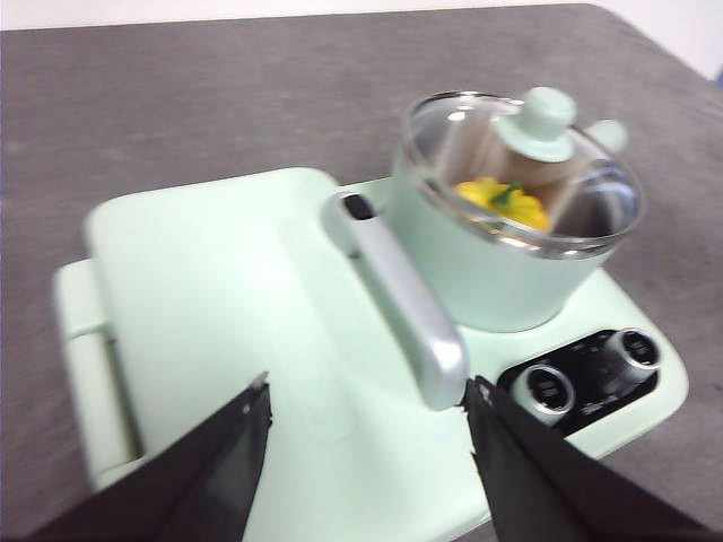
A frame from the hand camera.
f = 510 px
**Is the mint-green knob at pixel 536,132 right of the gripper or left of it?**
right

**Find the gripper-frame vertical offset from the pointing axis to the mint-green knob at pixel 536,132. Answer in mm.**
up 41 millimetres

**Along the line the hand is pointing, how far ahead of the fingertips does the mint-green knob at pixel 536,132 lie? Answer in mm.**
roughly 212 millimetres

